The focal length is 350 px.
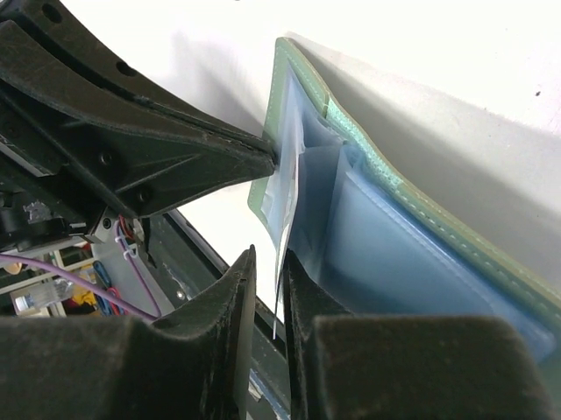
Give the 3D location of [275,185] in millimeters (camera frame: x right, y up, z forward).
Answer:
(-4, 15, 190)

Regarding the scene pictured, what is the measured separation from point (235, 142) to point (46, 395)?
146 millimetres

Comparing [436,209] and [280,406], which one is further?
[280,406]

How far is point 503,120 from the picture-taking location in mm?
100

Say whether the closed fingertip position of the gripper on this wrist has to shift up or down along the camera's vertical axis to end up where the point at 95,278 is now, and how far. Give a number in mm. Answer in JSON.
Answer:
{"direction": "down", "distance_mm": 137}

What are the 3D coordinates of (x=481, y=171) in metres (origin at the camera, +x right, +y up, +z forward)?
(0.063, 0.013, 0.109)

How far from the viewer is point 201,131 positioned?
0.161 metres

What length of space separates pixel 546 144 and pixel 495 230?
0.030m

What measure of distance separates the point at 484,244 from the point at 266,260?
14.2 cm

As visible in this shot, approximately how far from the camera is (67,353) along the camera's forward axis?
1.26 inches

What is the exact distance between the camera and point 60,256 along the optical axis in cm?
230.0

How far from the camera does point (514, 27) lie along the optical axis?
9.2 centimetres

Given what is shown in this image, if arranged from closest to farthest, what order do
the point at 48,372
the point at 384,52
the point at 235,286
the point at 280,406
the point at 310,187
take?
the point at 48,372 → the point at 235,286 → the point at 384,52 → the point at 310,187 → the point at 280,406

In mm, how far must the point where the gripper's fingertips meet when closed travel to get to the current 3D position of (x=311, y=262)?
25

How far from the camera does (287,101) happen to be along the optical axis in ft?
0.532

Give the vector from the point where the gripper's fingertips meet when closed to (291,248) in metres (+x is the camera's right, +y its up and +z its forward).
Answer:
(0.010, 0.003, 0.011)

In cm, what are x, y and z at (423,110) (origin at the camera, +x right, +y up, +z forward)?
(4.8, 3.5, 11.8)

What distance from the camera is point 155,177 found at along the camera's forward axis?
179 millimetres

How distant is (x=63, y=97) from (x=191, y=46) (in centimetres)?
11.1

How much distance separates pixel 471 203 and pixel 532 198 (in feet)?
0.057

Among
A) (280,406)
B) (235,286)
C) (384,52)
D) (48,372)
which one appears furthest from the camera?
(280,406)

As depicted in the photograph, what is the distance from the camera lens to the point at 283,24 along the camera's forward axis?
0.155m

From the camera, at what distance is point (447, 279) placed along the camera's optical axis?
4.63 inches

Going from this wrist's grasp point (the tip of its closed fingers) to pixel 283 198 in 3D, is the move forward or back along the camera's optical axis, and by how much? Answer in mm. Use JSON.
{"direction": "forward", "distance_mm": 35}

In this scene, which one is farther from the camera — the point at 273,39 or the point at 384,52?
the point at 273,39

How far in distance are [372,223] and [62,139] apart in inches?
5.28
